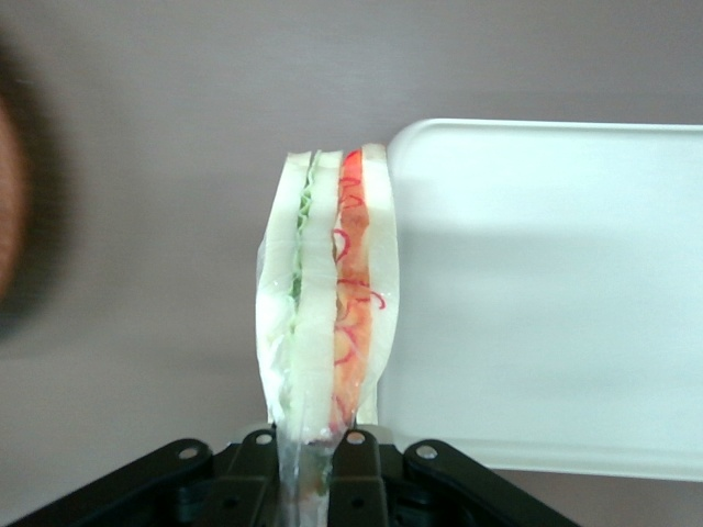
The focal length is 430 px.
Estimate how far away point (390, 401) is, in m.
0.344
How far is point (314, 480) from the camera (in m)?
0.112
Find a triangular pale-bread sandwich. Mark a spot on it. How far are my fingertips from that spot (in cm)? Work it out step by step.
Where the fingertips would meet: pixel (322, 405), depth ~ 16.3 cm
Triangular pale-bread sandwich: pixel (324, 292), depth ~ 13.5 cm
Forward = object depth - fingertip depth = 13.5 - 16.3 = -2.8 cm
Right of the fingertips ~ 0.3 cm
Down from the fingertips ~ -4.5 cm
Straight-line distance = sqrt(forward**2 + right**2 + down**2) = sqrt((-2.8)**2 + 0.3**2 + (-4.5)**2) = 5.3 cm
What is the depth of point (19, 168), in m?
0.276
